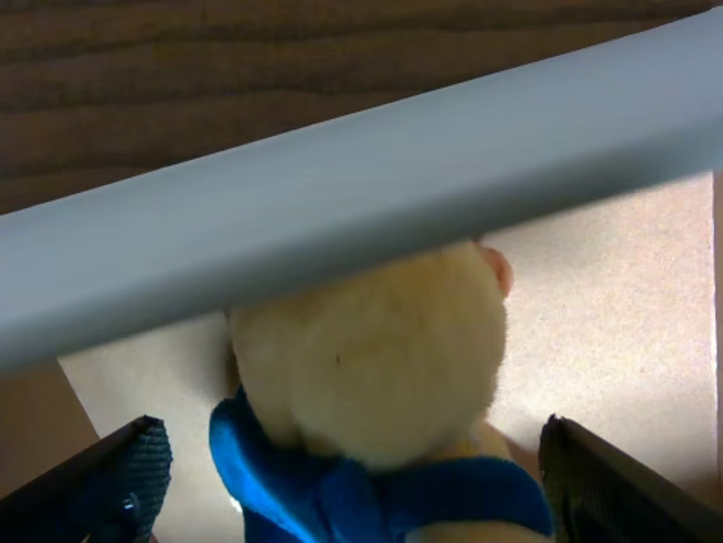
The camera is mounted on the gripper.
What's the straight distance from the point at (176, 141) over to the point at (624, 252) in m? 0.116 m
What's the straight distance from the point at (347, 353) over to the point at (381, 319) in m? 0.008 m
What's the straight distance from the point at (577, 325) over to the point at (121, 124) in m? 0.127 m
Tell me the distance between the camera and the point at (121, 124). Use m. 0.108 m
